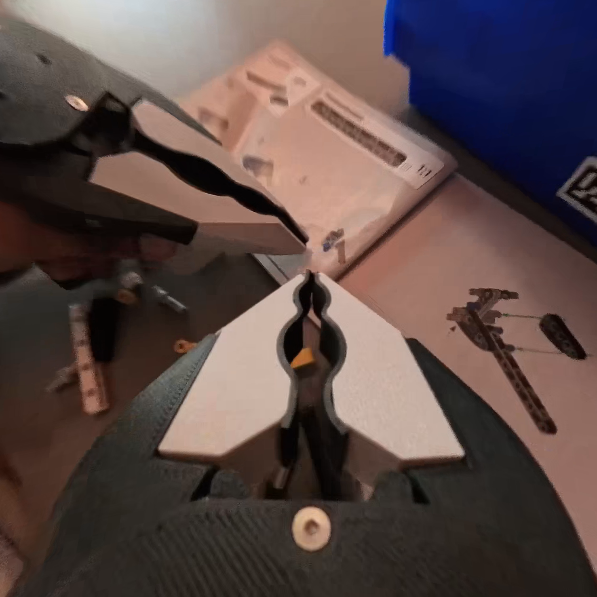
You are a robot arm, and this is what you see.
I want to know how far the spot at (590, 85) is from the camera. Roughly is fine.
12cm.

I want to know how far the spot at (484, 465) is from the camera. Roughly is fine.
6cm.

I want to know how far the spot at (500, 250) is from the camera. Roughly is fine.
17cm.

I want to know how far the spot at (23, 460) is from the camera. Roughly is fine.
19cm.

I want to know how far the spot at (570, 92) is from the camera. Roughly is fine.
13cm.

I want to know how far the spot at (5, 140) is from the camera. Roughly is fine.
11cm.

